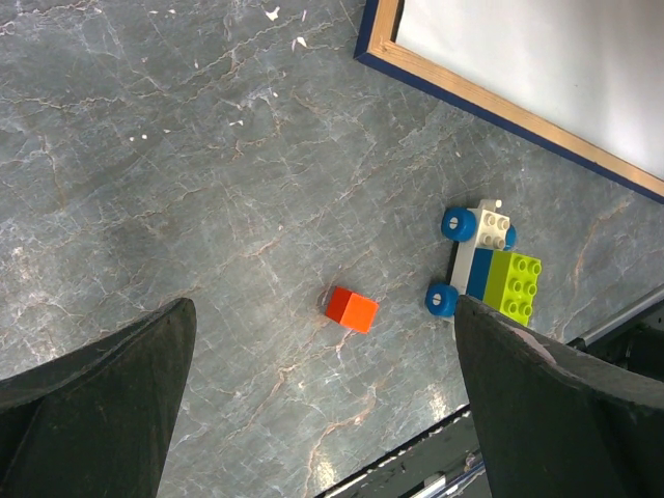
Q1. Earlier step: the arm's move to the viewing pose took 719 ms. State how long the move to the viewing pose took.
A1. 719 ms

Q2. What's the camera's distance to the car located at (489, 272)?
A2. 34.4 centimeters

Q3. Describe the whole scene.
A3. A gripper's two dark fingers reach over a grey, stone-patterned surface with pale veins and scuffs. A small orange-red block lies near a brick-built toy car with blue wheels and a lime green brick. A white panel with a wood and dark blue frame is in the upper right corner.

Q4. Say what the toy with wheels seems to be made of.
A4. Plastic building bricks

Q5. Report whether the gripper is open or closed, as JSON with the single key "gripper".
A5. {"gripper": "open"}

